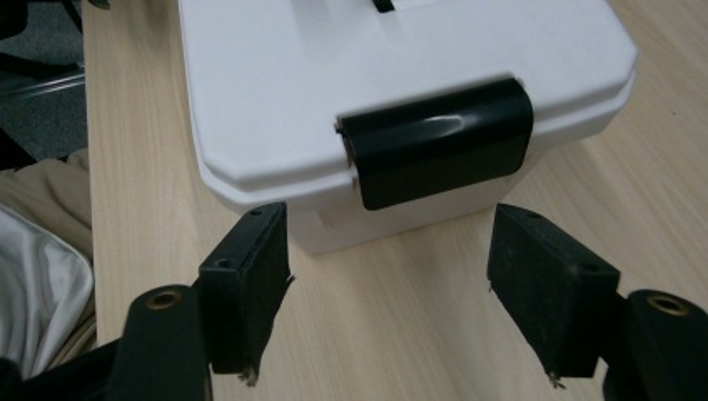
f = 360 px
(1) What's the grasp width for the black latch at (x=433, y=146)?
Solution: 0.036 m
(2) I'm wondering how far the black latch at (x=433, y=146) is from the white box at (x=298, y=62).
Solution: 0.063 m
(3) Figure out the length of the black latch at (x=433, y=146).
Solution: 0.066 m
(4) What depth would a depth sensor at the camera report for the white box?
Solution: 0.144 m
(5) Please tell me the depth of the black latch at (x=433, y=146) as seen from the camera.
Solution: 0.131 m
